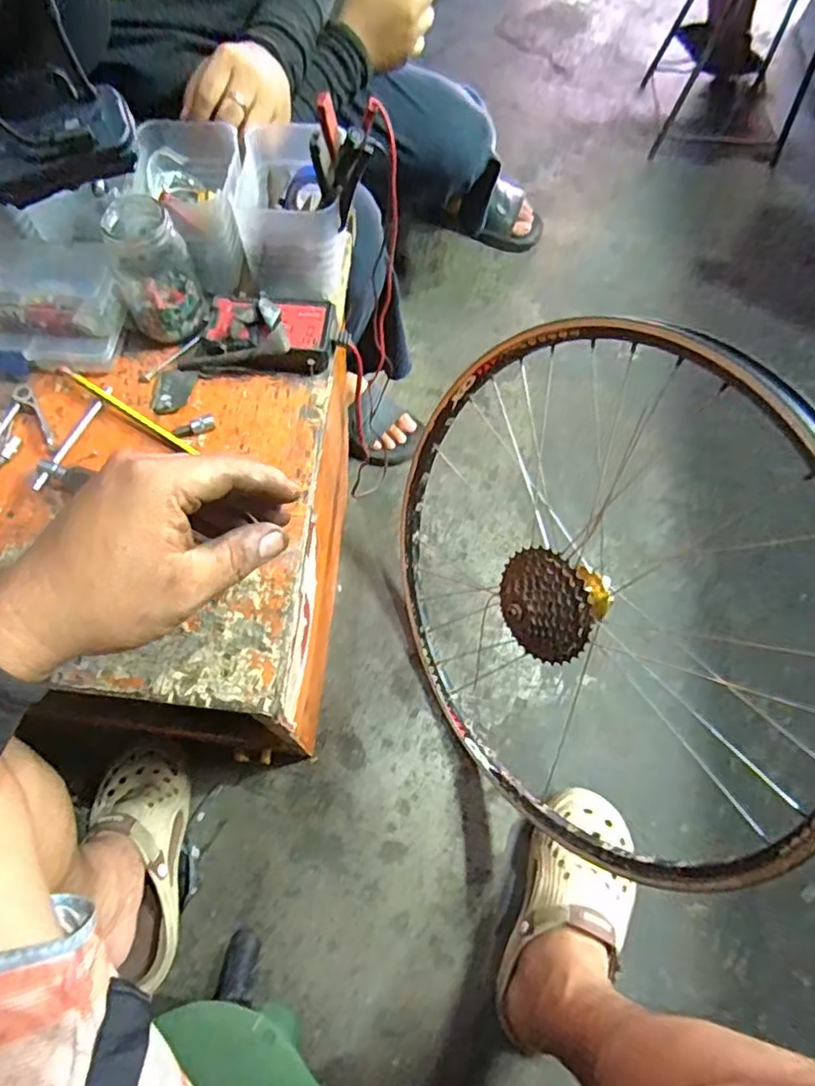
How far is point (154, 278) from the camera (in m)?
0.47
